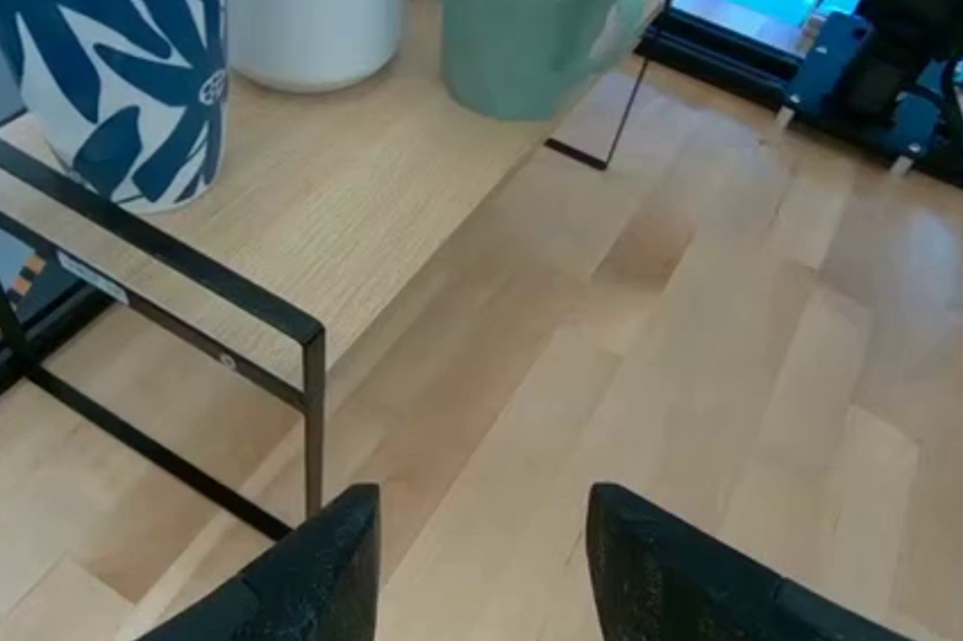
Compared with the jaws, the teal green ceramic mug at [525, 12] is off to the right.
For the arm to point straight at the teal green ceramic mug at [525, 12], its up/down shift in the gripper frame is 9.9cm up.
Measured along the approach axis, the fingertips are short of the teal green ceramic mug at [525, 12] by 26.2cm.
